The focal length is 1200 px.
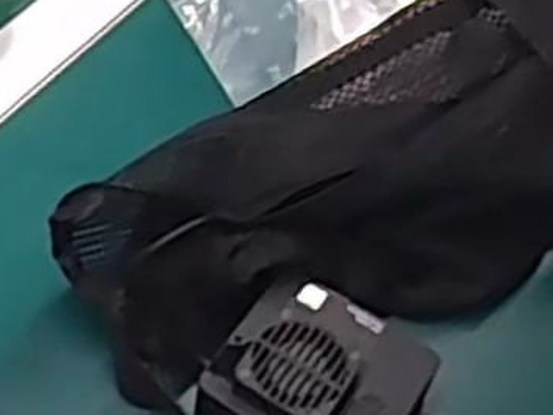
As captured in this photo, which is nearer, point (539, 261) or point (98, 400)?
point (98, 400)

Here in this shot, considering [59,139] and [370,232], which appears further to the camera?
[59,139]

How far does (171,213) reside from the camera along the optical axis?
0.477m

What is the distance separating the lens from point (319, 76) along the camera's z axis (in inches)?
20.98

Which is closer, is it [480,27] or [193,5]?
[480,27]

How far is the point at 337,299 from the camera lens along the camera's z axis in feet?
1.642

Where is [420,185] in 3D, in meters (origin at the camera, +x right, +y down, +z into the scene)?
(0.061, -0.009, 0.517)

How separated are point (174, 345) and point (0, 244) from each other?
10.7cm

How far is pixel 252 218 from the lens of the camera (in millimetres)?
491

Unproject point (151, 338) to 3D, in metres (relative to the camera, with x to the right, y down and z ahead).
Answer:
(-0.051, 0.053, 0.484)

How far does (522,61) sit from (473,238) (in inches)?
3.15

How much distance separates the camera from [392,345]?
49.2cm

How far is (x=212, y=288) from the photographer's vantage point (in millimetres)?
492

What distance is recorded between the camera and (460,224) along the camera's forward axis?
52.9 cm

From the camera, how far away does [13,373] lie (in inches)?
19.83

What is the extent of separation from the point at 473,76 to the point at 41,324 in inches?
8.36

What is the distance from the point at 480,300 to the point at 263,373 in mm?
121

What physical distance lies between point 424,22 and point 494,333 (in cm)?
14.1

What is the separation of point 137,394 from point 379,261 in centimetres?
11.7

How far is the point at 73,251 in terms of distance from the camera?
1.601 feet

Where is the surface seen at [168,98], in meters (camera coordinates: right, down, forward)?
(-0.054, -0.054, 0.592)
